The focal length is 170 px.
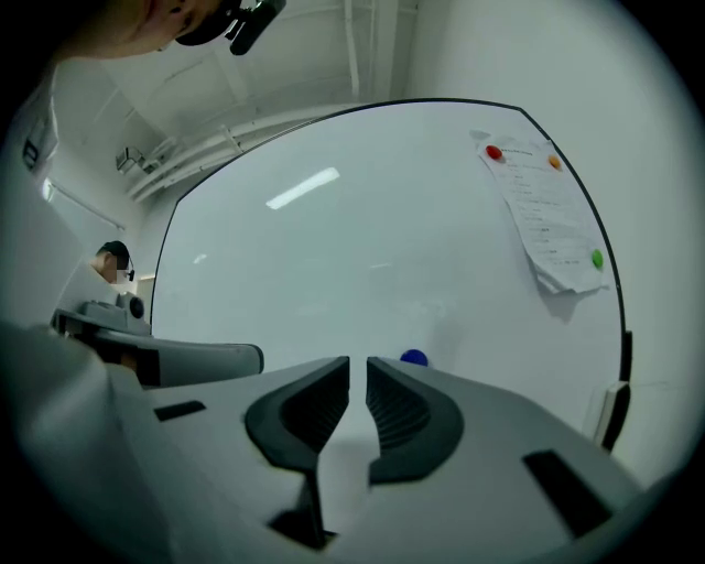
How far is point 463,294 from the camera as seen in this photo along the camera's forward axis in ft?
0.56

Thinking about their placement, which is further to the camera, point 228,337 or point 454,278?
point 228,337

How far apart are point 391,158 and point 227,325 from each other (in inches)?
15.18

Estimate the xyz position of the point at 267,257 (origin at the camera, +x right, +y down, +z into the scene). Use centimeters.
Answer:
(-13.9, -3.3, 24.0)

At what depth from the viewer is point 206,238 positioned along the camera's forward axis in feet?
0.99

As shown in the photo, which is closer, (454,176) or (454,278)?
(454,278)

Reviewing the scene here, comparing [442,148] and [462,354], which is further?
[442,148]

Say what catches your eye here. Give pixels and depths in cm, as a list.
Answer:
- magnet (414, 358): 16.0 cm

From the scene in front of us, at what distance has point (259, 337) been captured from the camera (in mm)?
213

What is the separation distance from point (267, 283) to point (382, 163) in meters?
0.26

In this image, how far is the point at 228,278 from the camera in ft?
0.83

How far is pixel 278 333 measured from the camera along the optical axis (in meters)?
0.21

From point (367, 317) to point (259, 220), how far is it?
249 millimetres

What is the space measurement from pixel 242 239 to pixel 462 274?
347 millimetres

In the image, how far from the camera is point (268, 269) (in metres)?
0.23

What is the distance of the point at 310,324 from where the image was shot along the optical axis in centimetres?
20.1

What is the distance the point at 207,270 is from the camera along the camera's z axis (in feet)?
0.90

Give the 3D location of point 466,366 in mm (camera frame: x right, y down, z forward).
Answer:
(122, 97, 152)
